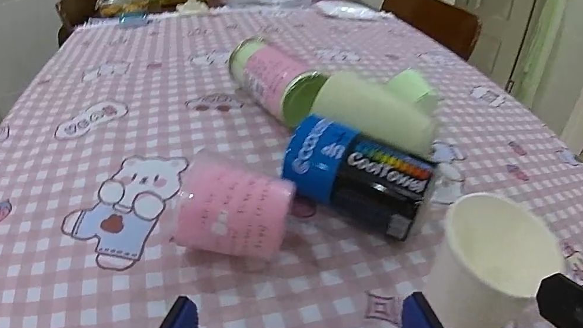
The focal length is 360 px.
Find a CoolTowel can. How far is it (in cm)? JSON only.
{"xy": [381, 186], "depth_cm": 24.4}
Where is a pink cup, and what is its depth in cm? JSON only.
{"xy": [230, 210], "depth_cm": 21.2}
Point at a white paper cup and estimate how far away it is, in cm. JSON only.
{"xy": [495, 255], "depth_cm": 19.9}
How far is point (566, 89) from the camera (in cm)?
171.8
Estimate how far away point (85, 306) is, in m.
0.205
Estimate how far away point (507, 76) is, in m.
2.032
